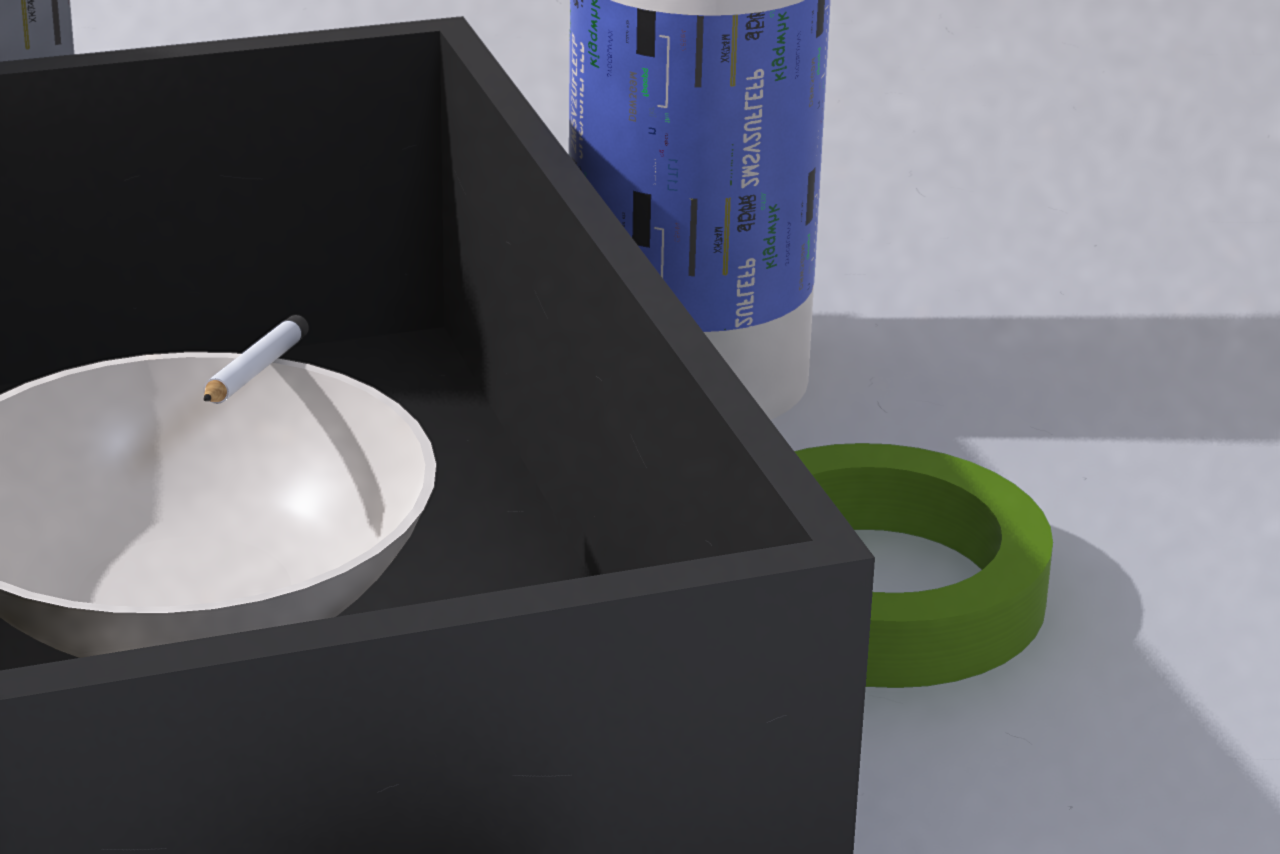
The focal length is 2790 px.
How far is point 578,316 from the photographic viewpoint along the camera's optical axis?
860 millimetres

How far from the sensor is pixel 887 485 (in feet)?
3.00

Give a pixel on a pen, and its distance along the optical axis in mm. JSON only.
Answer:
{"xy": [255, 360], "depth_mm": 806}

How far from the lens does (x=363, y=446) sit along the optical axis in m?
0.81

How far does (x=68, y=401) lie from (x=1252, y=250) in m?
0.51

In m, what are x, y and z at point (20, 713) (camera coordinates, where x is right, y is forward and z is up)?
(-0.138, 0.622, -0.064)

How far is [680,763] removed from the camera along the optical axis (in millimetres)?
690

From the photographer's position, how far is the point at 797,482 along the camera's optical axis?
0.71 meters

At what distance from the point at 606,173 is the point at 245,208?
0.14 meters

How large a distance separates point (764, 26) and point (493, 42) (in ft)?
1.33

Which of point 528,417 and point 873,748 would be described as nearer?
point 873,748

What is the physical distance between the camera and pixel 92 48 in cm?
127.9

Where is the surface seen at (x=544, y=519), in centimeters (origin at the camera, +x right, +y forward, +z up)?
(-3.1, 91.8, -3.0)

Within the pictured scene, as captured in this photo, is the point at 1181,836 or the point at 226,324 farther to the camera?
the point at 226,324

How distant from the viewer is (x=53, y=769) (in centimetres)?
63.2

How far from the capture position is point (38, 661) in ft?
2.75

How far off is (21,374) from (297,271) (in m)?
0.10
